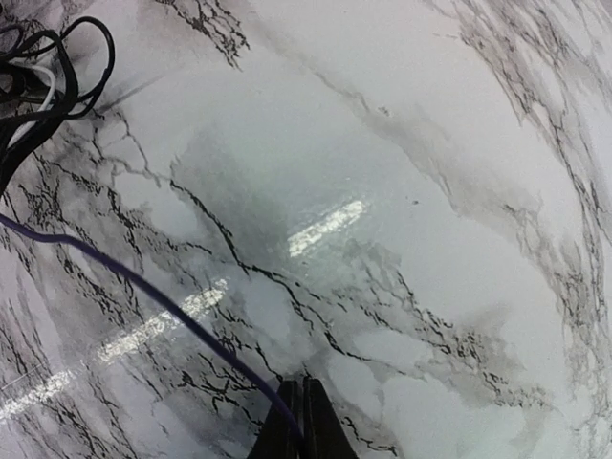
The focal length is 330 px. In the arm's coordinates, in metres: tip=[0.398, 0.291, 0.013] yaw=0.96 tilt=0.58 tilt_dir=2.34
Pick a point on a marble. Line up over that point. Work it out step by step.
Marble: at (361, 185)
Going straight down, the gripper lands at: (300, 391)
Error right in the picture ≈ 0.021 m
Error up in the picture ≈ 0.066 m
Picture right, in the arm's axes = (cos(yaw), sin(yaw)) = (cos(0.96), sin(0.96)) = (0.574, 0.819)
Picture up, in the arm's axes = (-sin(yaw), cos(yaw)) = (-0.819, 0.574)
Move = error right * picture right + error up * picture up = 0.021 * (0.574, 0.819) + 0.066 * (-0.819, 0.574) = (-0.042, 0.055) m
New position = tip + move = (0.398, 0.291) + (-0.042, 0.055) = (0.356, 0.346) m
Distance to move = sqrt((-0.042)^2 + 0.055^2) = 0.069 m
Already lined up (within 0.02 m)? 0.069 >= 0.02, so no
